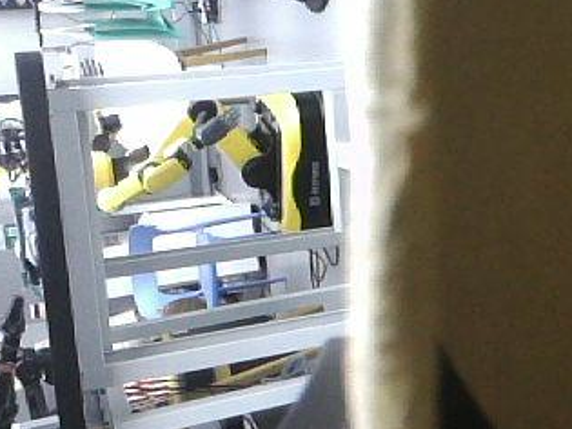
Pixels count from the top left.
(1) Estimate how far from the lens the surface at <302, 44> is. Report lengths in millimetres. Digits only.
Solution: 4722
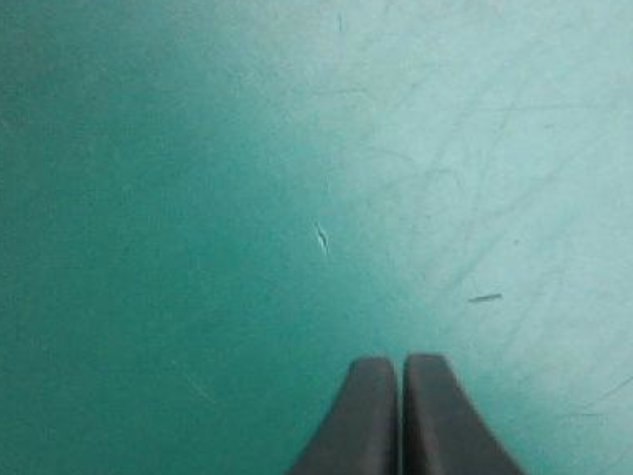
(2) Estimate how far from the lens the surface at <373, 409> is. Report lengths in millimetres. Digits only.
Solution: 99
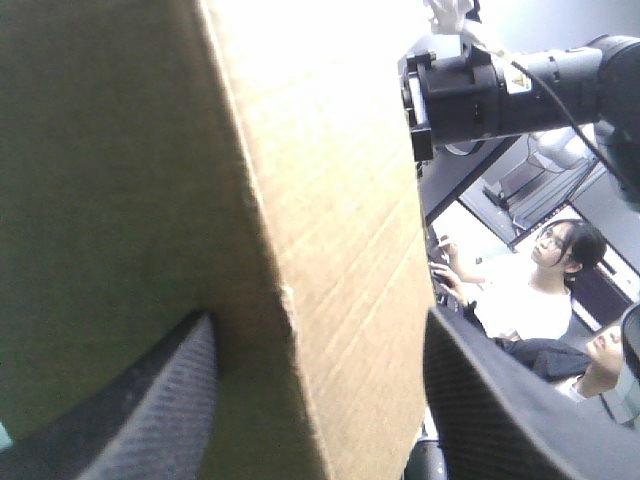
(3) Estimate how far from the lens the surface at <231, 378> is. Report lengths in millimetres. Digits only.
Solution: 124
